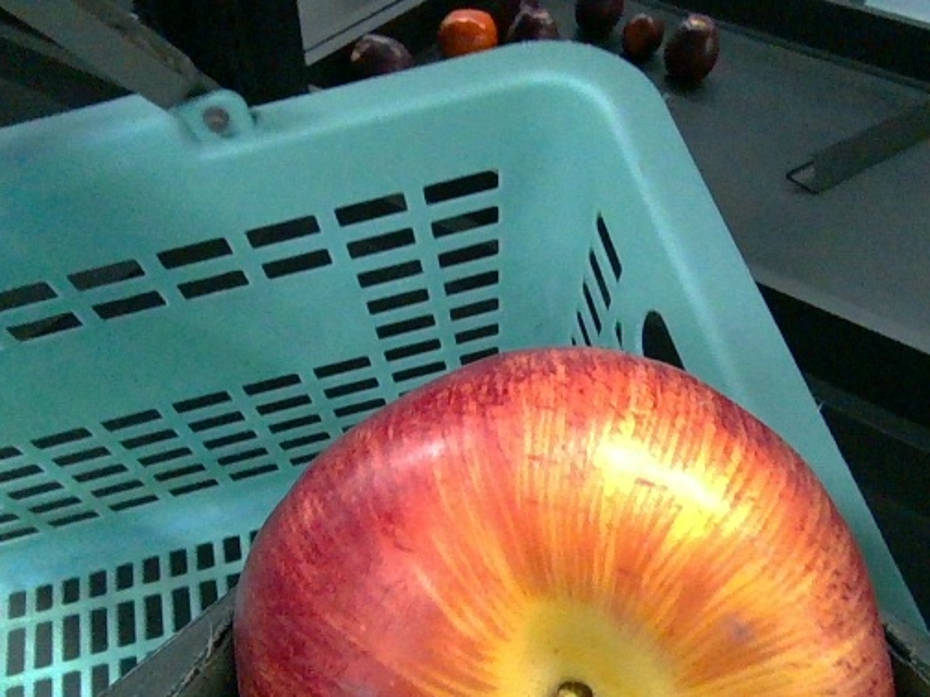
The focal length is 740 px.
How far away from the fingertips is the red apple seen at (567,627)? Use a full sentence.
The Euclidean distance from the gripper fingertips to the red apple seen at (567,627) is 3.0 cm.
